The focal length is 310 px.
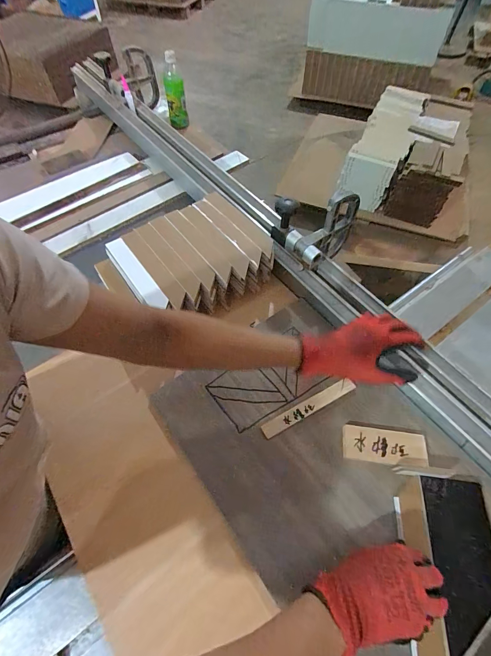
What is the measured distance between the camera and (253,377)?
21.91 inches

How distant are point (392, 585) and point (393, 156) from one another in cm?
187.7

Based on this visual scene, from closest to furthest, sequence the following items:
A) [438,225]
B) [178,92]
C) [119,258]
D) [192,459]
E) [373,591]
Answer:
[373,591] → [192,459] → [119,258] → [178,92] → [438,225]

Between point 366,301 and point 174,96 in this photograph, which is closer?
point 366,301

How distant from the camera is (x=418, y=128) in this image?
69.26 inches

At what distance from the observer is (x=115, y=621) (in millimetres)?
392

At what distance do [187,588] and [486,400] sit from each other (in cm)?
52.5

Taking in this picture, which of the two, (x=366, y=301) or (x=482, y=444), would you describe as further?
(x=366, y=301)

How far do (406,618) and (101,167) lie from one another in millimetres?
1192

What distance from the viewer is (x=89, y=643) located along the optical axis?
40.6cm

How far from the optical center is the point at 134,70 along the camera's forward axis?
100.1cm

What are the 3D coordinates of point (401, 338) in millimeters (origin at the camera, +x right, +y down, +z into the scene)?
(225, 16, 453)

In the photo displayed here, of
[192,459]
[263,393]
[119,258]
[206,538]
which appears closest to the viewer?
[206,538]

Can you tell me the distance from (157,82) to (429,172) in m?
1.343

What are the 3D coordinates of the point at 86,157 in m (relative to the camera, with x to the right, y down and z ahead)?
(-0.524, -0.557, 1.019)

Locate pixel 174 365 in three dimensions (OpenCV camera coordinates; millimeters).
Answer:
(-98, 53, 432)

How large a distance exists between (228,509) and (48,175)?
1.060 meters

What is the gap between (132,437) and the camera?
51.8 centimetres

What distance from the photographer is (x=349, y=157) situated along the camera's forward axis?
1.736m

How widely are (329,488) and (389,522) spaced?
0.293ft

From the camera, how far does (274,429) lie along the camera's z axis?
509 millimetres

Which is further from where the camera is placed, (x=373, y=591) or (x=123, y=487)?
(x=123, y=487)

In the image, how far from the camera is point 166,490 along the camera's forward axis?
0.480m
